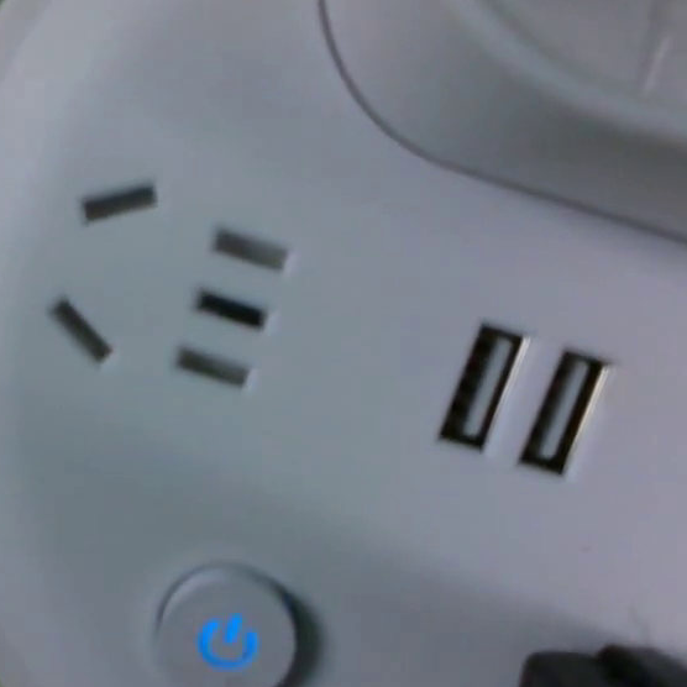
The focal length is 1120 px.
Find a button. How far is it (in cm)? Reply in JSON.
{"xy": [226, 620], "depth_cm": 12.0}
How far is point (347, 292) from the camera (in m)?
0.113
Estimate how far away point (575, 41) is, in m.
0.111
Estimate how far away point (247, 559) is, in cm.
12.0
